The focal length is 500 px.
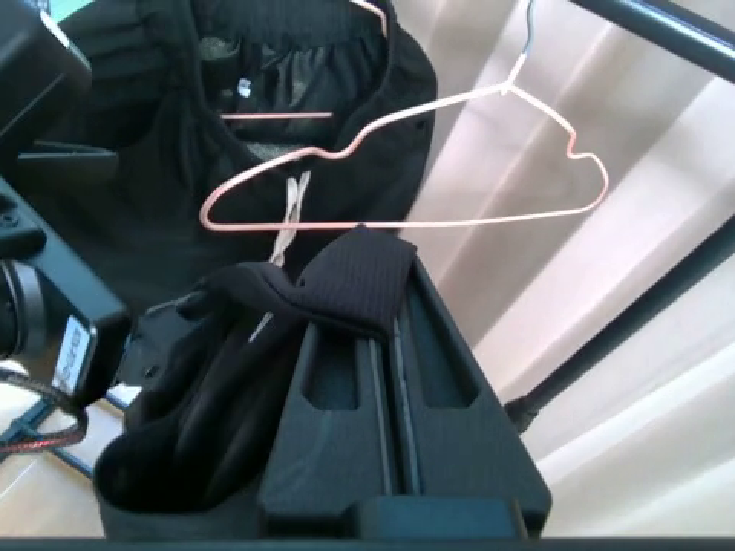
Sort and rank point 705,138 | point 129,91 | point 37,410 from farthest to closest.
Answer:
point 37,410, point 705,138, point 129,91

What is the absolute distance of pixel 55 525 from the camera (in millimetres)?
957

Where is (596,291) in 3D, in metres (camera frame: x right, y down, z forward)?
(0.314, 0.023, 0.698)

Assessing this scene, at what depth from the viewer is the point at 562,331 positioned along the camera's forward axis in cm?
77.2

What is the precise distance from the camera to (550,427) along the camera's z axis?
921 millimetres

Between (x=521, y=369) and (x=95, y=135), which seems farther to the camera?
(x=521, y=369)

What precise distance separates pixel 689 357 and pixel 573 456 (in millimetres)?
342

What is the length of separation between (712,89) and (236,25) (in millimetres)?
456

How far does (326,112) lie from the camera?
20.01 inches

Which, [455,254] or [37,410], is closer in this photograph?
[455,254]

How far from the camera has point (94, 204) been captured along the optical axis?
17.18 inches

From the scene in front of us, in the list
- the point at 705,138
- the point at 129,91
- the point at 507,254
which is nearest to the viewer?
the point at 129,91

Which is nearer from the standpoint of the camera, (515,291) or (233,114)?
(233,114)

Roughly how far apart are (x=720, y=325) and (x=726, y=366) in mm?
72

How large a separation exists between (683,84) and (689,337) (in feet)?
1.104

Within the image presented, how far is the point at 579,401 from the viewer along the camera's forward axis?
0.851m

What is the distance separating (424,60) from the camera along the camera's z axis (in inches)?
20.56

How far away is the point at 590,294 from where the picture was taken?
2.317 ft

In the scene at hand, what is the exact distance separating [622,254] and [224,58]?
52.4 centimetres

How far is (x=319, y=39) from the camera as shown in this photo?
46.4cm

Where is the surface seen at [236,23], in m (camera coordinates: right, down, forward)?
(-0.116, -0.222, 0.427)

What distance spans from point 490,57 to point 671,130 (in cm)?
20.9

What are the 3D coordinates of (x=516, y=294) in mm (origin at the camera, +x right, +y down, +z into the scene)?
(228, 30, 774)
